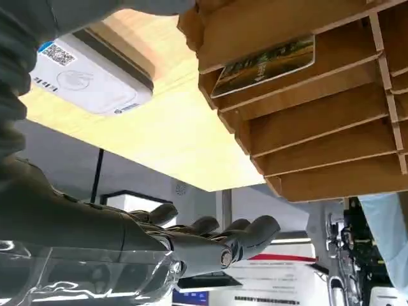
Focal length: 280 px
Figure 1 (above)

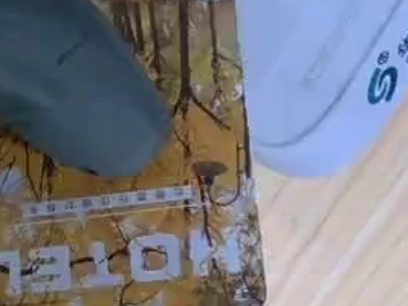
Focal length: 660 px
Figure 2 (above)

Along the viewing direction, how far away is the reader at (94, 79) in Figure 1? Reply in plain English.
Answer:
Looks like 275 mm.
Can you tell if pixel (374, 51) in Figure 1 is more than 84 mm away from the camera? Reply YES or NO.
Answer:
YES
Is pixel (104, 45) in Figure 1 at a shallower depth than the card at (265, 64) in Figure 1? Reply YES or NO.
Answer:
NO
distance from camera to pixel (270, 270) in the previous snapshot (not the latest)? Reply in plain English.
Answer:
Pixel (270, 270) in the previous snapshot (not the latest) sits about 7544 mm away.
